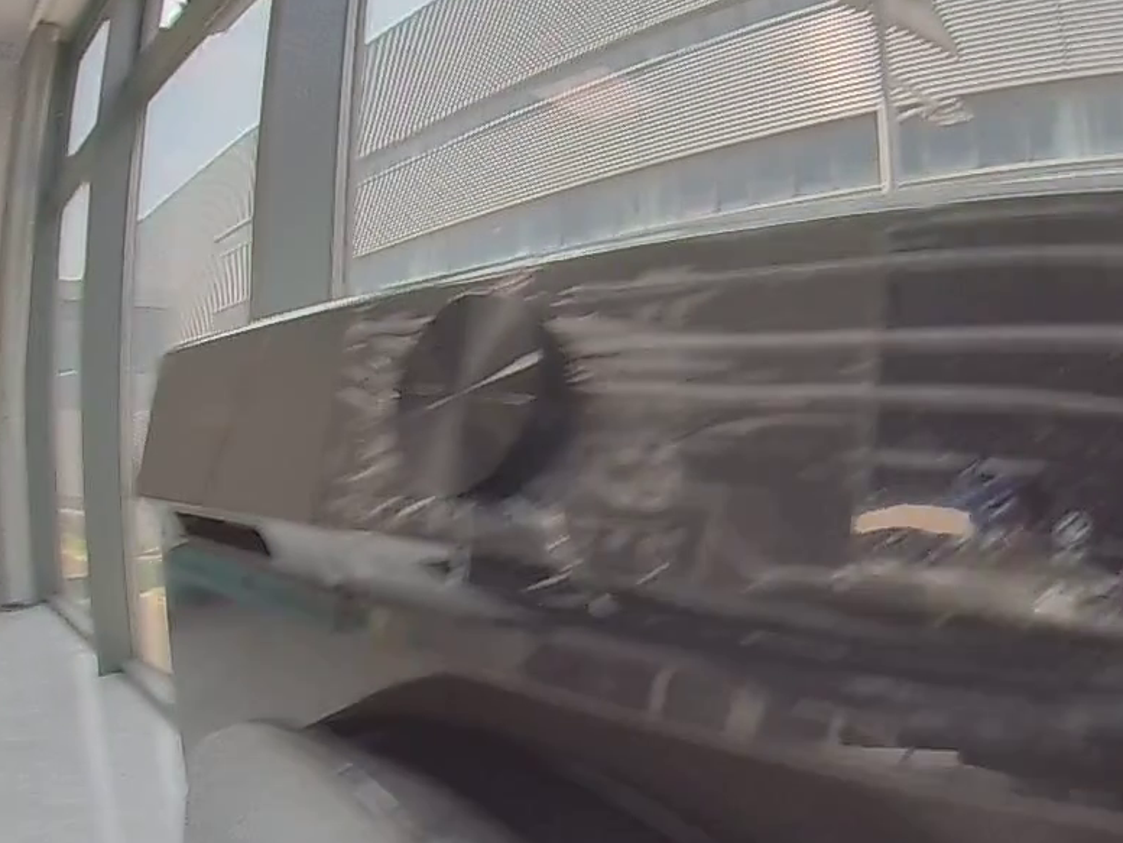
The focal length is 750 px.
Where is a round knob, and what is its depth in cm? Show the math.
Position in the image: (483, 379)
Opposite edges: (481, 292), (481, 496)
Size in the image = 496 - 292 = 204 px
Actual size ≈ 5.9 cm
Distance = focal length · actual size / size in the image = 750 · 5.9 / 204 = 21.7 cm
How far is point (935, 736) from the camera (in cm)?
13.8
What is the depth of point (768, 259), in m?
0.164
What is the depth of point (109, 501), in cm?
226.9
